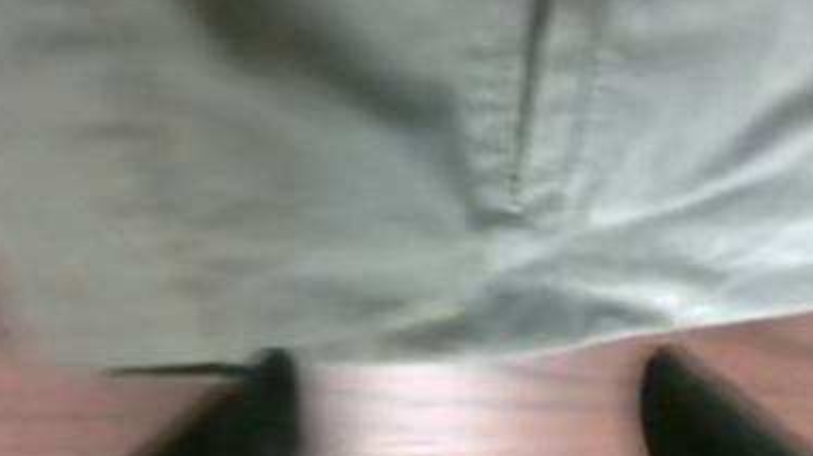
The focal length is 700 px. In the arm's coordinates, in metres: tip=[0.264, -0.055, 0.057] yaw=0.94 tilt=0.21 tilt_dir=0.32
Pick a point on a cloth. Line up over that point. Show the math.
Cloth: at (406, 54)
Spot straight below the gripper: (412, 116)
Gap right in the image: about 0.000 m
Gap up in the image: about 0.016 m
Image right, in the arm's axes = (cos(yaw), sin(yaw)) = (cos(0.94), sin(0.94)) = (0.590, 0.808)
Image up, in the arm's axes = (-sin(yaw), cos(yaw)) = (-0.808, 0.590)
Move = gap right * image right + gap up * image up = 0.000 * (0.590, 0.808) + 0.016 * (-0.808, 0.590) = (-0.013, 0.009) m
Goal = tip + move = (0.264, -0.055) + (-0.013, 0.009) = (0.251, -0.046) m
Distance to move = sqrt((-0.013)^2 + 0.009^2) = 0.016 m
Lined up already (within 0.02 m)? 0.016 < 0.02, so yes
